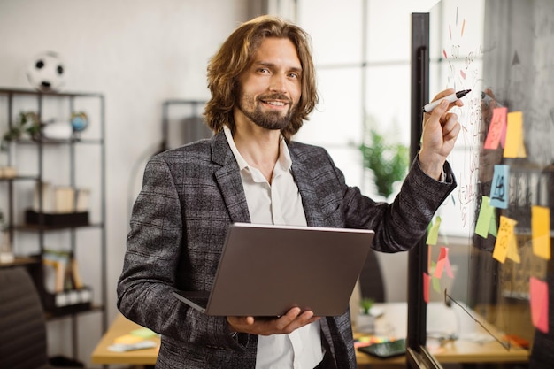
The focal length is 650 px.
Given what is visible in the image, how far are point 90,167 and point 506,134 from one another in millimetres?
3953

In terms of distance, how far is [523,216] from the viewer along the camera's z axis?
3.91ft

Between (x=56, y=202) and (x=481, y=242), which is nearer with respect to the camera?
(x=481, y=242)

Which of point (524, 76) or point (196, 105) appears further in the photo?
point (196, 105)

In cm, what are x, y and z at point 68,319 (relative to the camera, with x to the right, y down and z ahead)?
(-149, 97, 468)

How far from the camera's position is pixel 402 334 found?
295 centimetres

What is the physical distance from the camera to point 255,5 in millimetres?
5629

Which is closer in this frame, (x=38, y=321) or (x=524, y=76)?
(x=524, y=76)

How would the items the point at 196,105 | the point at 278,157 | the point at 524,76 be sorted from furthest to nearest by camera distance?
the point at 196,105, the point at 278,157, the point at 524,76

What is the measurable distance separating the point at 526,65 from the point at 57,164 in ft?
12.9

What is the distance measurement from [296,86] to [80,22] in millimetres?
3388

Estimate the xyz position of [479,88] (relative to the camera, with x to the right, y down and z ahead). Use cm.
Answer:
(45, -21, 147)

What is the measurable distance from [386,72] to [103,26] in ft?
7.32

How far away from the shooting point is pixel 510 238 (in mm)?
1272

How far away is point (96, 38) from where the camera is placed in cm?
479

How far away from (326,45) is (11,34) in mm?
2488

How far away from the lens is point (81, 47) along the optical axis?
471 cm

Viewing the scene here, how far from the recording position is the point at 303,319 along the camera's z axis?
54.6 inches

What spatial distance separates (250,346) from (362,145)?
357cm

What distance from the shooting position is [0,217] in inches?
158

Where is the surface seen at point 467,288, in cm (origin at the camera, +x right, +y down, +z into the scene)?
(47, 25, 160)

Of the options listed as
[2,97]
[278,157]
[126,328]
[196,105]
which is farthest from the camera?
[196,105]

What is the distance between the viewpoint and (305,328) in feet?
5.65
